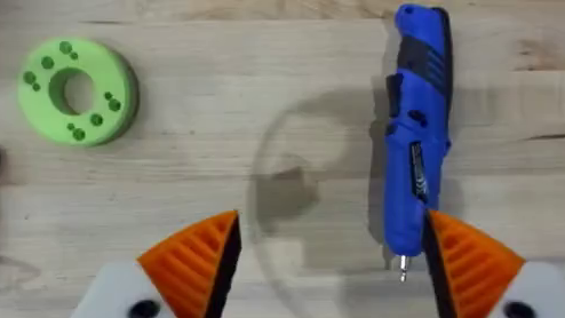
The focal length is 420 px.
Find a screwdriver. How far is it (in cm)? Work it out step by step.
Pixel: (418, 136)
Endpoints: (384, 140), (449, 143)
Apparent size = sqrt((449 - 384)^2 + (143 - 140)^2) = 65 px
Actual size: about 5.3 cm
Distance = focal length * actual size / apparent size = 420 * 5.3 / 65 = 34.2 cm
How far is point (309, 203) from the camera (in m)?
0.376
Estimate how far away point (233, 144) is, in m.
0.368
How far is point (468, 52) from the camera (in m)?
0.365
